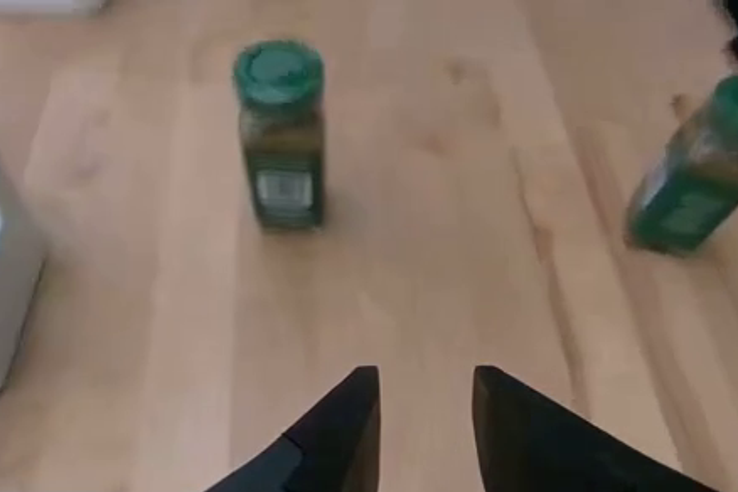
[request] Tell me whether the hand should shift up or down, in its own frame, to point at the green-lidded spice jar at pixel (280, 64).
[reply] Move the gripper up.
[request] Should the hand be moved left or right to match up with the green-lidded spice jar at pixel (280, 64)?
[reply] Left, judging by the image.
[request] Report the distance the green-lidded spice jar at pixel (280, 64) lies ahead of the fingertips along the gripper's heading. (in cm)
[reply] 18.8 centimeters forward.
